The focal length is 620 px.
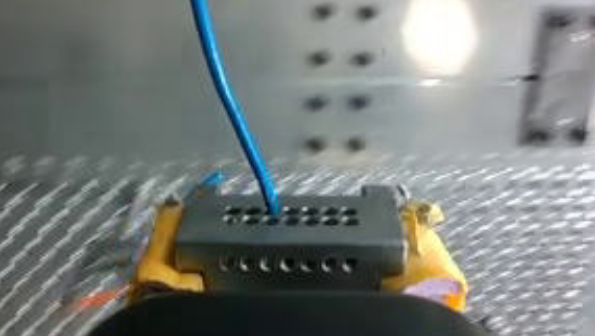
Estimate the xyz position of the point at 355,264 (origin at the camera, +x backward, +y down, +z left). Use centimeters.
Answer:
(-11.7, 1.8, -1.1)

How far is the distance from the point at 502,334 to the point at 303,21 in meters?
0.302

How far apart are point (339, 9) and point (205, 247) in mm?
337

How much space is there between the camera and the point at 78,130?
42.4 cm

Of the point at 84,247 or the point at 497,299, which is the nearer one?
the point at 84,247

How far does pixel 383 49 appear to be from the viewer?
0.439 meters

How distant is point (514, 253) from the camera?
1.643 ft

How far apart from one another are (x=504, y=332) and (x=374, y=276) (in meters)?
0.446

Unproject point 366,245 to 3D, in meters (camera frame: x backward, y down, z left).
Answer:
(-0.116, 0.014, -0.013)

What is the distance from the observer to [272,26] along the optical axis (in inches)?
16.71

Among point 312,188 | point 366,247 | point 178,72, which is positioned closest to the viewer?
point 366,247

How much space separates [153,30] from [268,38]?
0.076m

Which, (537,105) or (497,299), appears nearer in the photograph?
(537,105)

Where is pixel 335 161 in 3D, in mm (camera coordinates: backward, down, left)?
(-457, -5, -27)

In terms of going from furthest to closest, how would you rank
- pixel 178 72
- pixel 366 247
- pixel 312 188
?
1. pixel 312 188
2. pixel 178 72
3. pixel 366 247

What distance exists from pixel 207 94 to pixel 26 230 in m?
0.160

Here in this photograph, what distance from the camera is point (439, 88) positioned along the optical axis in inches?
17.86

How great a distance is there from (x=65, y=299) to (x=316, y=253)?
38.8 centimetres

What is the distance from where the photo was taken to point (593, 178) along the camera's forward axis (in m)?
0.492

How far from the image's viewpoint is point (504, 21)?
447 mm

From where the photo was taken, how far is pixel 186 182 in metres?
0.445

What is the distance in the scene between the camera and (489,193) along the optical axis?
0.483m

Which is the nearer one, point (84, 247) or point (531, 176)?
point (84, 247)
